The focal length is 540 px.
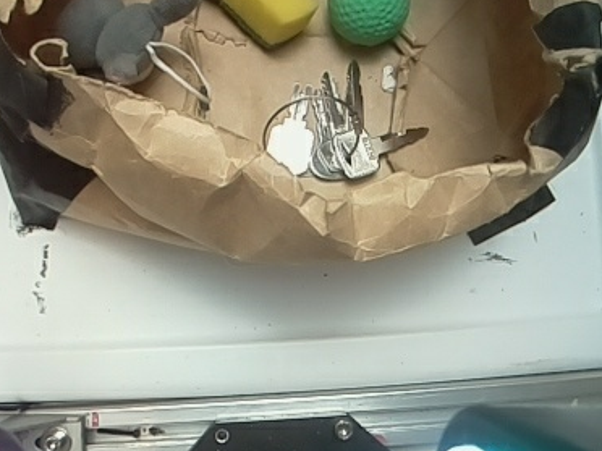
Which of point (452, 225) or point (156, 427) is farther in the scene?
point (156, 427)

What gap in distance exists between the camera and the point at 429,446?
11.02 inches

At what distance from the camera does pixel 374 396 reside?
0.280 metres

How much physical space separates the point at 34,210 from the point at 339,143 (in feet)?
0.542

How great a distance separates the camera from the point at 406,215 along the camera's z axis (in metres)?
0.193

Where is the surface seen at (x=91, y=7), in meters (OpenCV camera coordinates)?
(-0.099, -0.106, 0.250)

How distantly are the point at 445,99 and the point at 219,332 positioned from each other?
6.82 inches

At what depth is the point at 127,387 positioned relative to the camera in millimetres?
262

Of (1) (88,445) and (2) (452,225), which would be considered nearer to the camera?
(2) (452,225)

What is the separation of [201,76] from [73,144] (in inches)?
4.46

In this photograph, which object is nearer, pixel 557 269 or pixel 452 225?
pixel 452 225

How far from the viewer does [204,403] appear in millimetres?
267

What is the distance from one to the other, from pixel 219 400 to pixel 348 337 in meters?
0.075

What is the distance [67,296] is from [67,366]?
0.120 feet

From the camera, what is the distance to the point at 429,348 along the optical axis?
28.6cm

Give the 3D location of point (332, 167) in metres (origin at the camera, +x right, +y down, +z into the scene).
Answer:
(0.017, -0.031, 0.290)

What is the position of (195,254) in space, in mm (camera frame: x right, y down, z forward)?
(-55, 15, 276)

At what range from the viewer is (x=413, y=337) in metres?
0.286

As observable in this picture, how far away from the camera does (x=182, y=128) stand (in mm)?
181

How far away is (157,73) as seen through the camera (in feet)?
0.927
